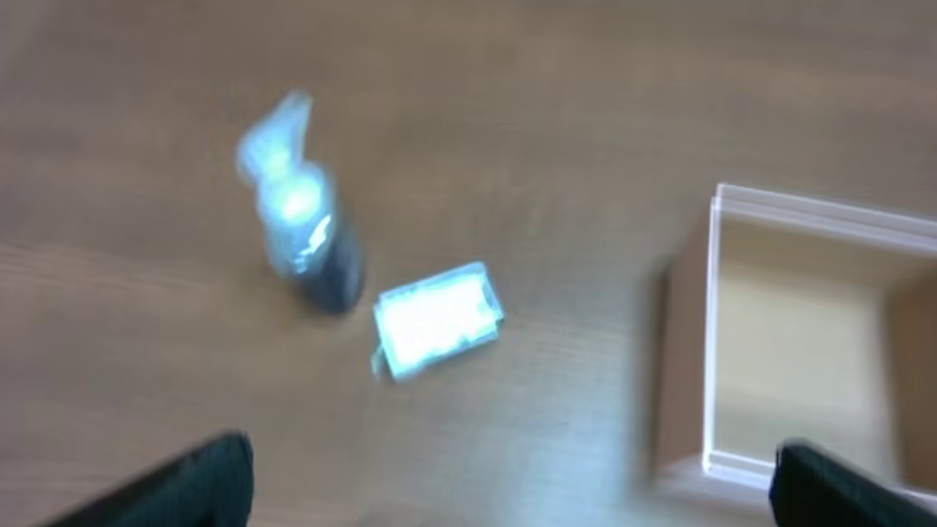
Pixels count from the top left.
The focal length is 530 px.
- lateral offset of the box at x=839, y=346 from the gripper fingers?
- right by 10.6 inches
- Along the gripper's pointing direction, how far is the fingertip plane from the box at x=839, y=346?
- 11.8 inches
